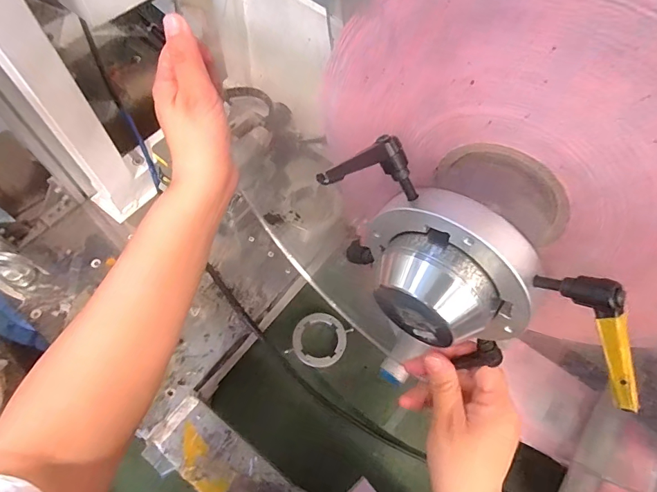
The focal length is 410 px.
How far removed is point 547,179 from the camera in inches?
9.58

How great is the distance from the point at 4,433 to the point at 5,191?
1.900 feet

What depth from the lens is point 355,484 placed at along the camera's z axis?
2.376 ft

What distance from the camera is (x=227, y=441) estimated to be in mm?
574

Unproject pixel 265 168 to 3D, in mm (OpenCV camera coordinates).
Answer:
(-111, -136, 720)

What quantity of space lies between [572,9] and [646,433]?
2.077ft

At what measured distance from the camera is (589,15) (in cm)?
17.3

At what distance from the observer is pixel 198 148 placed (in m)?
0.290

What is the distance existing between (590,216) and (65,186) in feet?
2.423

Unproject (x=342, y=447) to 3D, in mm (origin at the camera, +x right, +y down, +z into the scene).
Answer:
(26, 371, 752)

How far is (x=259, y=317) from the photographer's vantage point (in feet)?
2.140

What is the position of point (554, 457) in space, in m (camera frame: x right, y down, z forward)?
(0.304, 0.285, 0.550)

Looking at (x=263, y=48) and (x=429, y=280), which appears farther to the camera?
(x=263, y=48)

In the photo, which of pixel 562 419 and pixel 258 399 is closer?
pixel 562 419

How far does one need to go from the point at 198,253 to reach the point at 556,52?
0.252 metres

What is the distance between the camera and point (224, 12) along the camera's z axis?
67.4 cm

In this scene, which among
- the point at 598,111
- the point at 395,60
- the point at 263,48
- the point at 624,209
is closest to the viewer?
the point at 598,111

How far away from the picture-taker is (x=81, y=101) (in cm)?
53.8

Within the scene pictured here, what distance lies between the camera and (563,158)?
0.226 m

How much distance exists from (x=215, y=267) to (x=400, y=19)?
0.518 metres

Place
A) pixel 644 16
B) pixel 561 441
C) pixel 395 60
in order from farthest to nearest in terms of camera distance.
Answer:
pixel 561 441 > pixel 395 60 > pixel 644 16

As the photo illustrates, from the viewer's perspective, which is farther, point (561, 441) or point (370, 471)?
point (370, 471)

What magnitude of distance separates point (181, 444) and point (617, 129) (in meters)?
0.608
